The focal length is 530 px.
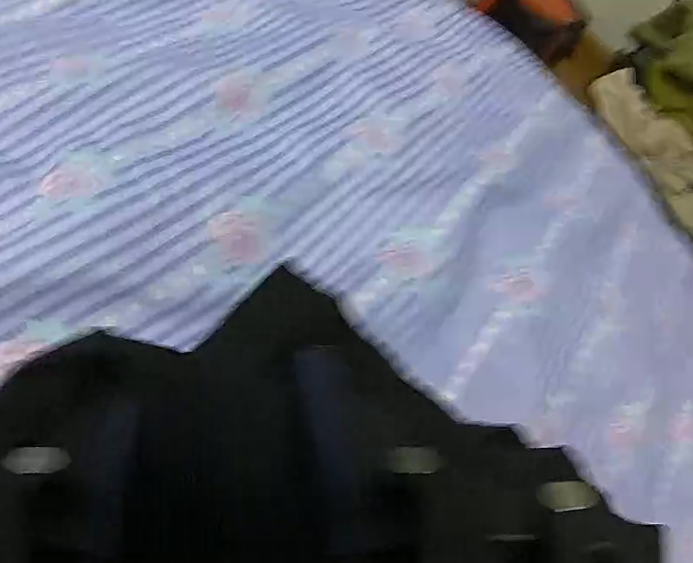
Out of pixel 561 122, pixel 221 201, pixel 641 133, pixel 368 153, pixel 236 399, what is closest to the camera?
pixel 236 399

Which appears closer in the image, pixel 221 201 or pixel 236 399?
pixel 236 399

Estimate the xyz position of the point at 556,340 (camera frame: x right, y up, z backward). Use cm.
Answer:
(10.0, -2.9, -23.6)

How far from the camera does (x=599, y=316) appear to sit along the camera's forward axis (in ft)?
0.848

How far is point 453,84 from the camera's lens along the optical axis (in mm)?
292

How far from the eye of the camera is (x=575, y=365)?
0.236 m

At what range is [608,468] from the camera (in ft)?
0.728

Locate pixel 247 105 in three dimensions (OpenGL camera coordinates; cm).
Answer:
(-4.1, 7.5, -21.6)

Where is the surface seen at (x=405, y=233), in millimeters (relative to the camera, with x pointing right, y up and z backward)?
(25, 20, -222)

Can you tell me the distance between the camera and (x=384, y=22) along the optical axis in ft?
0.967

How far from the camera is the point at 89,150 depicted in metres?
0.172

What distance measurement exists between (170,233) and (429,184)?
0.122m

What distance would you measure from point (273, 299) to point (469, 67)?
22.1 centimetres

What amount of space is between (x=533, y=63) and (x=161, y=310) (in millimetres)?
331

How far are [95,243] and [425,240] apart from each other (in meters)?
0.132

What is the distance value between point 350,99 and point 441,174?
0.056 metres

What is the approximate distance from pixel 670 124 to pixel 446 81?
1.193 metres

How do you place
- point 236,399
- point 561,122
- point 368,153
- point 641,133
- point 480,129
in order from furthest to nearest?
1. point 641,133
2. point 561,122
3. point 480,129
4. point 368,153
5. point 236,399

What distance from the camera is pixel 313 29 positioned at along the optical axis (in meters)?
0.261

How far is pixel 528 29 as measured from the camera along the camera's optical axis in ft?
4.079

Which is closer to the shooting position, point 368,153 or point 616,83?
point 368,153

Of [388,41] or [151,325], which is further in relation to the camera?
[388,41]

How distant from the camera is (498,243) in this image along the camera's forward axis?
0.246 m
